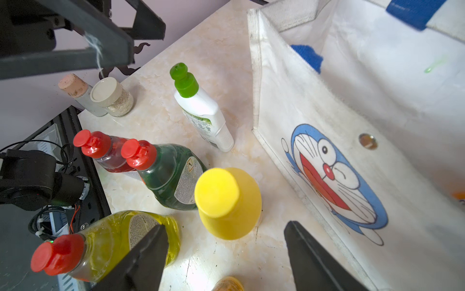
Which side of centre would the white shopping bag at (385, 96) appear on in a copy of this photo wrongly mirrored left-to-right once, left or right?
left
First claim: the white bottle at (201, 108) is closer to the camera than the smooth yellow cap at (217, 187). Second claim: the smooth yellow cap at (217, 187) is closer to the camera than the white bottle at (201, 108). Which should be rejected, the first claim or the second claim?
the first claim
